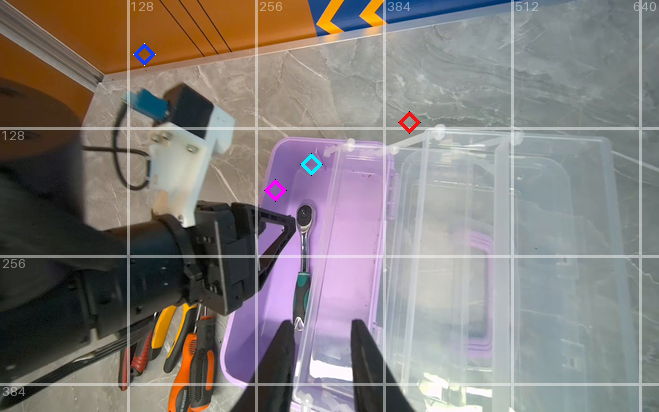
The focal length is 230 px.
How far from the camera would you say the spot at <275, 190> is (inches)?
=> 12.4 in
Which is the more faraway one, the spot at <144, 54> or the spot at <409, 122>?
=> the spot at <144, 54>
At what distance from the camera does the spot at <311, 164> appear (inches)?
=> 14.1 in
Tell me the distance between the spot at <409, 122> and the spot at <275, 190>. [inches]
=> 8.7 in
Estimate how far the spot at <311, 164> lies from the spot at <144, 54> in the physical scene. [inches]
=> 20.6 in
